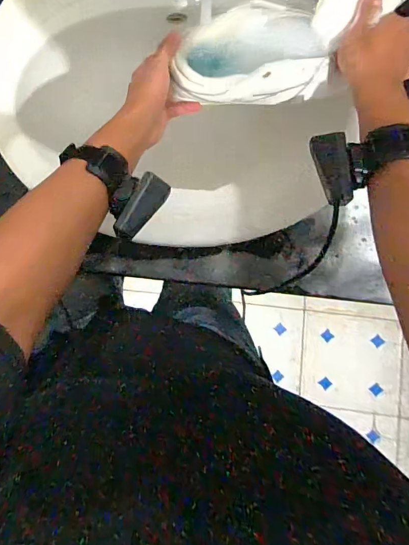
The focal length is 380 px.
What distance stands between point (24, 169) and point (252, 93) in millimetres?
321

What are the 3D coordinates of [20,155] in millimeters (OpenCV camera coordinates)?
(-258, -159, 474)

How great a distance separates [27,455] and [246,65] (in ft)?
1.470

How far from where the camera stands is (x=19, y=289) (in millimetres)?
294

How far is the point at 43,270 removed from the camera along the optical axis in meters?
0.311

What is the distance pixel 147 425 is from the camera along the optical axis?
41.1cm

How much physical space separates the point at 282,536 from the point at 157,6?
57.7cm

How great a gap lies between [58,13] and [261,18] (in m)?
0.273

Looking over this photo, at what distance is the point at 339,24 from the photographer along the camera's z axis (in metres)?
0.417

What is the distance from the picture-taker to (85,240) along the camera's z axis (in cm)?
34.9

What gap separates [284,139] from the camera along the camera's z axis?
0.515 metres

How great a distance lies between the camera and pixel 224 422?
17.08 inches

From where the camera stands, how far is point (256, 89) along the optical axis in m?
0.415

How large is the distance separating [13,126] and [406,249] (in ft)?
1.514

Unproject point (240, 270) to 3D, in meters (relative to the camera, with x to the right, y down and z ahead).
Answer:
(0.039, -0.015, 0.576)

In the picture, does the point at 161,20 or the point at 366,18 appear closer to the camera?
the point at 366,18

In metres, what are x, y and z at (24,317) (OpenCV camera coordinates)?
(-0.145, 0.034, 0.304)

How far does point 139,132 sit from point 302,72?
0.664ft

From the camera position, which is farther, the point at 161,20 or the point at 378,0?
the point at 161,20

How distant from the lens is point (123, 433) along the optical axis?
1.299 feet
